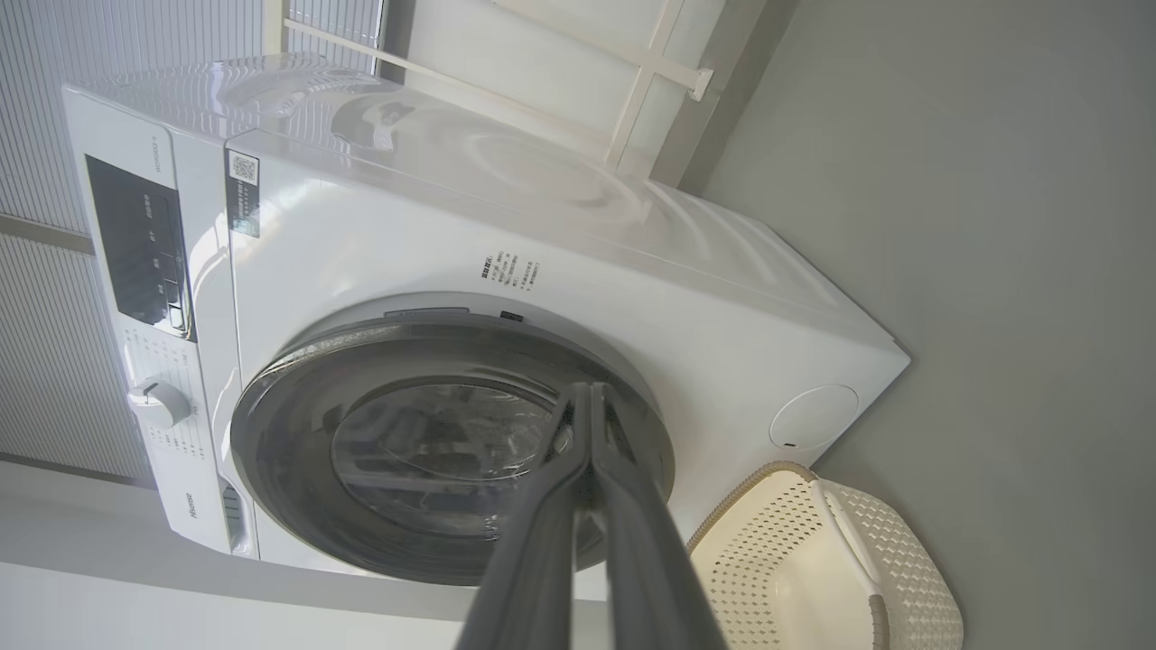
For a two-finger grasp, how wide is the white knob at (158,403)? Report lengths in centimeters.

5.2 centimeters

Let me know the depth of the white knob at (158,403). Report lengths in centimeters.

44.7 centimeters

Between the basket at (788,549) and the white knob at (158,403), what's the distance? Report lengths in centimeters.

77.1 centimeters

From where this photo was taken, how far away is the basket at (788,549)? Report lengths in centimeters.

59.6 centimeters

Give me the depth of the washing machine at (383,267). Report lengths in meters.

0.387 meters

